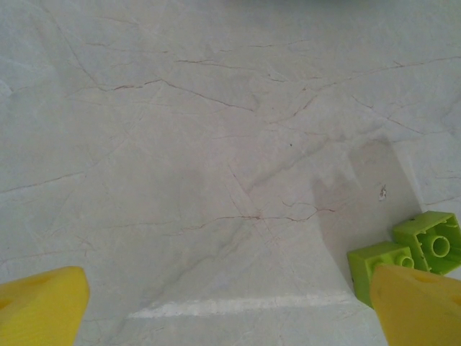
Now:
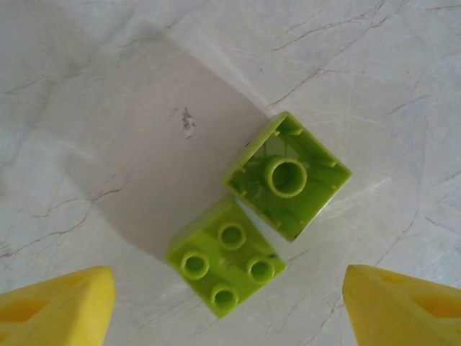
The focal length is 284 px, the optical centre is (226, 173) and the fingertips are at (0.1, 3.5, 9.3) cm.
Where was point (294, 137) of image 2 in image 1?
[446, 227]
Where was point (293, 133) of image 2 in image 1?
[449, 225]
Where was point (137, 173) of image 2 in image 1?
[347, 206]
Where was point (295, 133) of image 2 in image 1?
[451, 226]
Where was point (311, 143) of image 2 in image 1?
[457, 234]
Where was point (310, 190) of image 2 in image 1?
[445, 258]
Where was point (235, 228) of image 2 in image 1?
[409, 259]
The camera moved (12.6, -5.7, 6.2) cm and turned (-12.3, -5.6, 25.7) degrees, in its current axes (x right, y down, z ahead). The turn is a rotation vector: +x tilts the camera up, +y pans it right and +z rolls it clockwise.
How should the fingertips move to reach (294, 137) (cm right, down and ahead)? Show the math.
Same point in image 1: (446, 227)
Lens distortion: small
Corrected for the turn = (446, 227) rotated by (12.3, 5.6, -25.7) degrees = (487, 51)
Parallax in x = 487 - 294 = 193 px
Pixels from centre = 487 - 226 = 261 px
Depth = (focal length * move right - pixels from centre * move ahead) / parallax = (284 * 12.6 - 261 * 6.2) / 193 = (3578.4 - 1618.2) / 193 = 1960.2 / 193 = 10.2 cm
Right of the camera = (x - centre x) * depth / focal length = (294 - 226) * 10.2 / 284 = 2.4 cm
Down from the camera = (y - centre y) * depth / focal length = (137 - 173) * 10.2 / 284 = -1.3 cm
Offset = (right, down, depth) - fingertips = (2.4, -1.3, 10.2) - (0.1, 3.5, 9.3) = (2.3, -4.8, 0.9) cm
Between the fingers? no
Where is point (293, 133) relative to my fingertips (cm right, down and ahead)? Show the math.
Same point in image 1: (449, 225)
Lens distortion: small
Corrected for the turn = (449, 225) rotated by (12.3, 5.6, -25.7) degrees = (489, 48)
Parallax in x = 489 - 293 = 196 px
Pixels from centre = 489 - 226 = 263 px
Depth = (focal length * move right - pixels from centre * move ahead) / parallax = (284 * 12.6 - 263 * 6.2) / 196 = (3578.4 - 1630.6) / 196 = 1947.8 / 196 = 9.9 cm
Right of the camera = (x - centre x) * depth / focal length = (293 - 226) * 9.9 / 284 = 2.3 cm
Down from the camera = (y - centre y) * depth / focal length = (133 - 173) * 9.9 / 284 = -1.4 cm
Offset = (right, down, depth) - fingertips = (2.3, -1.4, 9.9) - (0.1, 3.5, 9.3) = (2.2, -4.9, 0.6) cm
Between the fingers? no
